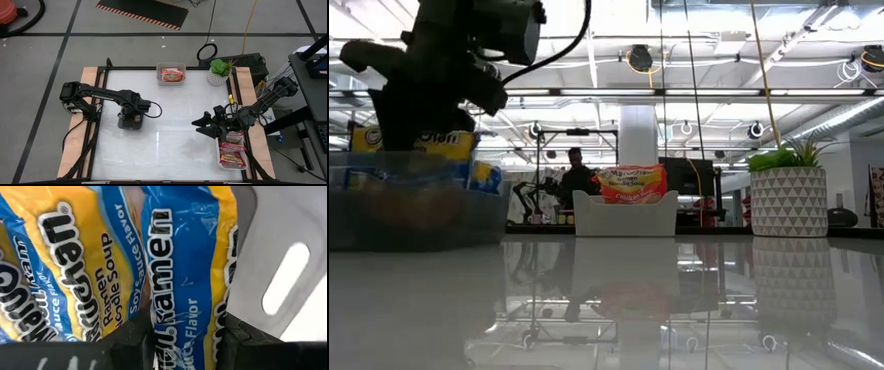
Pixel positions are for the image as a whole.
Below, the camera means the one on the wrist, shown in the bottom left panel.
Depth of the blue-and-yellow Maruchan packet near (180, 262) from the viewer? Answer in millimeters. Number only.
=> 60
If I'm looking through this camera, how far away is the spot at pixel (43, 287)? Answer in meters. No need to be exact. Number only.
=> 0.08
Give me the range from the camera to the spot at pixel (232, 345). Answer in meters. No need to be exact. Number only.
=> 0.06
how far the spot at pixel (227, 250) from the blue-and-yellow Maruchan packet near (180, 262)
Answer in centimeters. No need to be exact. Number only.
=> 2
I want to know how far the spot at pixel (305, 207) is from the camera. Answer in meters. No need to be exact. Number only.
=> 0.16
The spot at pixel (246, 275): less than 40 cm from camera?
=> yes
